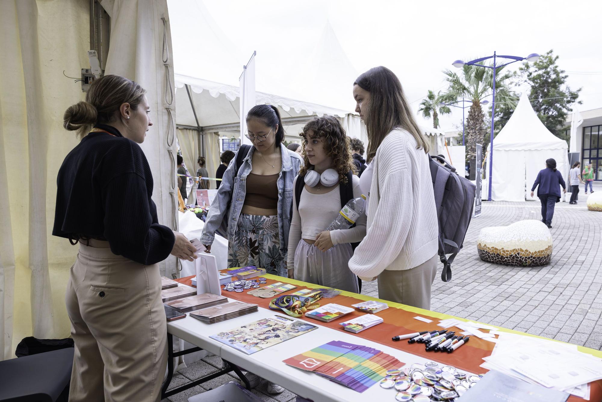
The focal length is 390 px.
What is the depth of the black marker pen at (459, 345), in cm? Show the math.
Edge pixels: (446, 351), (469, 337)
Actual size across the line of sight ≈ 8.8 cm
Apparent size = √((469 - 446)² + (351 - 337)²) = 27 px
Distance from the camera = focal length · actual size / apparent size = 390 · 8.8 / 27 = 127.1 cm
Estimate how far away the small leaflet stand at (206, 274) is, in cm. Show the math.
Edge pixels: (207, 253), (209, 292)
Actual size across the line of sight ≈ 20.2 cm
Apparent size = √((209 - 207)² + (292 - 253)²) = 39 px
Distance from the camera = focal length · actual size / apparent size = 390 · 20.2 / 39 = 202.0 cm
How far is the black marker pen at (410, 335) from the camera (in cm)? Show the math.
Edge pixels: (392, 339), (427, 332)
Actual size across the line of sight ≈ 12.9 cm
Apparent size = √((427 - 392)² + (339 - 332)²) = 36 px
Distance from the camera = focal length · actual size / apparent size = 390 · 12.9 / 36 = 139.8 cm
